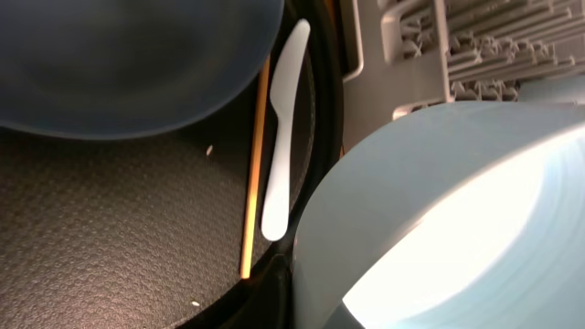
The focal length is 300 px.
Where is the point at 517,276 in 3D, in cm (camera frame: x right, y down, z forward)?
(8.2, 4.1, 10.8)

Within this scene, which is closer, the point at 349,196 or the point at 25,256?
the point at 349,196

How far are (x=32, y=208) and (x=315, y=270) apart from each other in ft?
0.55

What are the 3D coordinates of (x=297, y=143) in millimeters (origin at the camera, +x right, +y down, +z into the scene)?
(2, -17, 242)

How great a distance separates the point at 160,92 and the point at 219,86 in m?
0.04

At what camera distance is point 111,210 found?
0.17 metres

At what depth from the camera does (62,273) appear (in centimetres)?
16.2

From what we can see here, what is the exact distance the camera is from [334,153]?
0.24 meters

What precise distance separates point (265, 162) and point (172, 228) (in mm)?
79

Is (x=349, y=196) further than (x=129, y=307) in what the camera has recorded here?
No

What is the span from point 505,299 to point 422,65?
146 millimetres

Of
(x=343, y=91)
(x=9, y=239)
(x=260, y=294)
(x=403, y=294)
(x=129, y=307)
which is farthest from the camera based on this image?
(x=343, y=91)

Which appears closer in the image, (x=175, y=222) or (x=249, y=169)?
(x=175, y=222)

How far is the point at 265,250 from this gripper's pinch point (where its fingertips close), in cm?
13.6

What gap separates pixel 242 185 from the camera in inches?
8.55

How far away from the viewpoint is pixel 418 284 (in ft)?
0.39

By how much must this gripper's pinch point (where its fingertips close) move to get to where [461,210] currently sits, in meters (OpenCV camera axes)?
(0.063, -0.016, 0.016)

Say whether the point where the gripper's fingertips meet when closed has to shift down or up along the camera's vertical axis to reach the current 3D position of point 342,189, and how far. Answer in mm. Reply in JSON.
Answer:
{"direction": "up", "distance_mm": 27}

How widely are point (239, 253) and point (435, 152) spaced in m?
0.18

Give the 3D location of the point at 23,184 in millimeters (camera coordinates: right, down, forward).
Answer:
(-143, 10, 154)

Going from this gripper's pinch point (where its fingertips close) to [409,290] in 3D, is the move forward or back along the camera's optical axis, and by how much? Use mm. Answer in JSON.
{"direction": "forward", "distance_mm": 23}

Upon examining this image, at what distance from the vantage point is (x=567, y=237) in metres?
0.10

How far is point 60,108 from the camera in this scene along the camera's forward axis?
14.5 centimetres

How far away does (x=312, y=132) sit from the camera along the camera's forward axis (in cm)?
25.0

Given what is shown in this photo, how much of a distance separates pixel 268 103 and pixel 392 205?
0.18 meters

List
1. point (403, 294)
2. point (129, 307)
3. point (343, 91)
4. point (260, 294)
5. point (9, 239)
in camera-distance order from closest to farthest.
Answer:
1. point (260, 294)
2. point (403, 294)
3. point (9, 239)
4. point (129, 307)
5. point (343, 91)

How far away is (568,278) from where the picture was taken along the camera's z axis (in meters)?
0.10
